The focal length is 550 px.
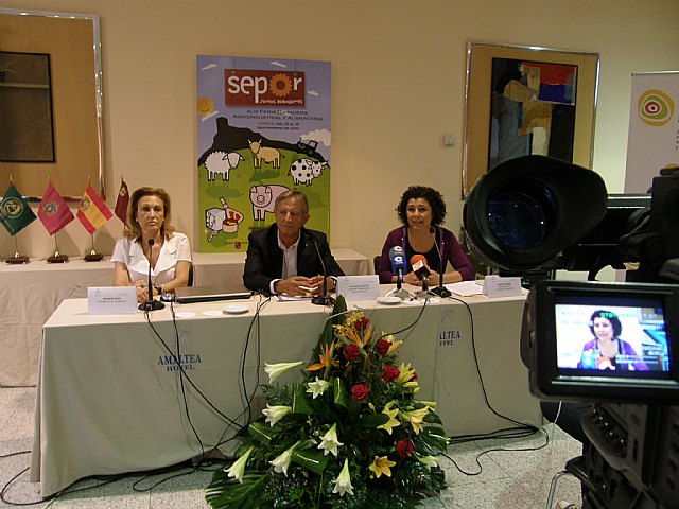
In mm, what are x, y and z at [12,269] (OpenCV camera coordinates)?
(-1818, 85, 3059)

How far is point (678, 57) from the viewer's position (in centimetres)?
454

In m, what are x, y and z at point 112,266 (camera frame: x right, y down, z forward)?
(-1.33, 0.07, 3.22)

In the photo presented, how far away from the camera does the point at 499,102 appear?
4117 millimetres

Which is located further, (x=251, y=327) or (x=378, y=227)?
(x=378, y=227)

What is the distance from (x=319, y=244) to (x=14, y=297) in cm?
172

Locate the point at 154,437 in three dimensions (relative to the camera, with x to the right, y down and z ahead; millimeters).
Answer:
(-705, 697, 2096)

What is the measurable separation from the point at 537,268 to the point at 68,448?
5.95ft

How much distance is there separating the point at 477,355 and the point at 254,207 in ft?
6.31

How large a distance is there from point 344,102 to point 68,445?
2.75 metres

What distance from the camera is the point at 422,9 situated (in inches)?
154

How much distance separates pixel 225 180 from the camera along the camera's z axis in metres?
3.65

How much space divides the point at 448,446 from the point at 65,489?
1.52 metres

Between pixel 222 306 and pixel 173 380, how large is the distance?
13.7 inches

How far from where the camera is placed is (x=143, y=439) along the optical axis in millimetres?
2086

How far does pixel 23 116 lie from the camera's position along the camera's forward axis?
3.33 meters

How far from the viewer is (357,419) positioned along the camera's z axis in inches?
76.6

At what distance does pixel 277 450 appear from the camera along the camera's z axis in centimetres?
190

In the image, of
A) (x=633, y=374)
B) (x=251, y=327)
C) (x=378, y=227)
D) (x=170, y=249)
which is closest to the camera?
(x=633, y=374)

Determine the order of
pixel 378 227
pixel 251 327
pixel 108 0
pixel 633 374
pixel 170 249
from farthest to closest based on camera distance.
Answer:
pixel 378 227, pixel 108 0, pixel 170 249, pixel 251 327, pixel 633 374

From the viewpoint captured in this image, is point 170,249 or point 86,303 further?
point 170,249

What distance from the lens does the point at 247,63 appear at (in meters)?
3.60

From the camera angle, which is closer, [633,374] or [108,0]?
[633,374]
